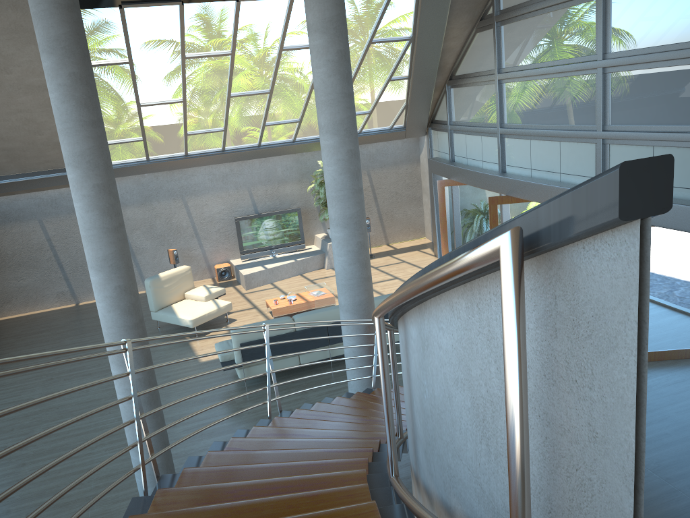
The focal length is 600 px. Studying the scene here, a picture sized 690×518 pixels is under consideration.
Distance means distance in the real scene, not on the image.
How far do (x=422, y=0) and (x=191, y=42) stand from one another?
3541mm

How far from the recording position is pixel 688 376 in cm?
746

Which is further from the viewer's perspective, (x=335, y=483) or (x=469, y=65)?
(x=469, y=65)

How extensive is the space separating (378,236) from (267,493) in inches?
510

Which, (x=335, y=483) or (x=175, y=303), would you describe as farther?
(x=175, y=303)

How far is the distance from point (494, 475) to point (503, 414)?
0.22 metres

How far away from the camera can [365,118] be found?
12.8 meters

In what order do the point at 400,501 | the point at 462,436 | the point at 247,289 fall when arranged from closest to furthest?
1. the point at 462,436
2. the point at 400,501
3. the point at 247,289

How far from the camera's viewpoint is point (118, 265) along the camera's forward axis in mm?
5350

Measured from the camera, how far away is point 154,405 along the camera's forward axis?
18.9 ft

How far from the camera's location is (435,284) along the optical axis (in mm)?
1401

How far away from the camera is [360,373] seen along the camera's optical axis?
6.40 meters

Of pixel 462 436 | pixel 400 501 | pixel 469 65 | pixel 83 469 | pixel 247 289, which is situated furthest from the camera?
pixel 247 289

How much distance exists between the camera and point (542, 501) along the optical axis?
1313 mm

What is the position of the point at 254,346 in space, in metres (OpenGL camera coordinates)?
(-0.67, -0.65, -4.45)

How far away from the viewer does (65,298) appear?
43.6 ft

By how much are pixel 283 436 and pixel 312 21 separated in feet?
12.2

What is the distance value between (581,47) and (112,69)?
6.69 metres

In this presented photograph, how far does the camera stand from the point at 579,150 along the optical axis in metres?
8.26

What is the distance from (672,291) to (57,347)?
32.8 ft

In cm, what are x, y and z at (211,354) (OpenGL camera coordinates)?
(-86, -61, -384)

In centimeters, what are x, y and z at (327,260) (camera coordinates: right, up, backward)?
(-41, -4, -1386)
